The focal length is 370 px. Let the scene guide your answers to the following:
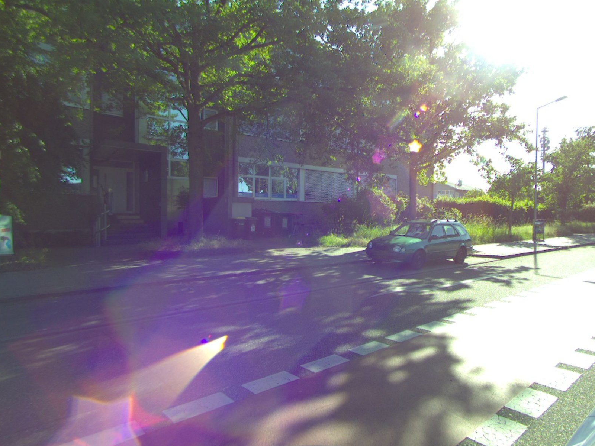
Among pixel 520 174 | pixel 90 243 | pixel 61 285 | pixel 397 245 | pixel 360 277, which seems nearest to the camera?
pixel 61 285

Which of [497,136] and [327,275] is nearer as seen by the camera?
[327,275]

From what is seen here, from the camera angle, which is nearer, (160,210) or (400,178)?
(160,210)

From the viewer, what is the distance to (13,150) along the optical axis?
10.4 m

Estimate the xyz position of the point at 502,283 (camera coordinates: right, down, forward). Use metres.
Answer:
(4.69, 1.34, 8.25)

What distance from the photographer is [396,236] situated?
11.1m

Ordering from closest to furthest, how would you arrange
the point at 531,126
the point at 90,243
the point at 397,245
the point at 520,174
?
the point at 397,245, the point at 90,243, the point at 531,126, the point at 520,174

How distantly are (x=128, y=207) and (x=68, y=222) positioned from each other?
2.78 meters

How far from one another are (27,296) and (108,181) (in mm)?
13046

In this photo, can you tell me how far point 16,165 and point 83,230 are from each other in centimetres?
639

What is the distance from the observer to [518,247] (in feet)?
53.3

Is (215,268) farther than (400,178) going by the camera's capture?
No

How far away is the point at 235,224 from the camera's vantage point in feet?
57.6

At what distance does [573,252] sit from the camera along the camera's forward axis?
597 inches

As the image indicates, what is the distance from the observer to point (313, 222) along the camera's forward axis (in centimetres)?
2203

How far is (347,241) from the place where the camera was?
15.7 m

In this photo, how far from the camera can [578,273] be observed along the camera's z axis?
9.46 m

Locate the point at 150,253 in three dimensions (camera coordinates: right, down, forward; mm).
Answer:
(-4256, 854, 10919)

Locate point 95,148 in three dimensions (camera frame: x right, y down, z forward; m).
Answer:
(-8.15, -2.90, 15.30)

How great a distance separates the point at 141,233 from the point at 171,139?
13.4 ft

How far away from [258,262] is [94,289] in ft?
13.9

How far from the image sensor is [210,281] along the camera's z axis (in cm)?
829

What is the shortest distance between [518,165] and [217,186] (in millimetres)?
21975
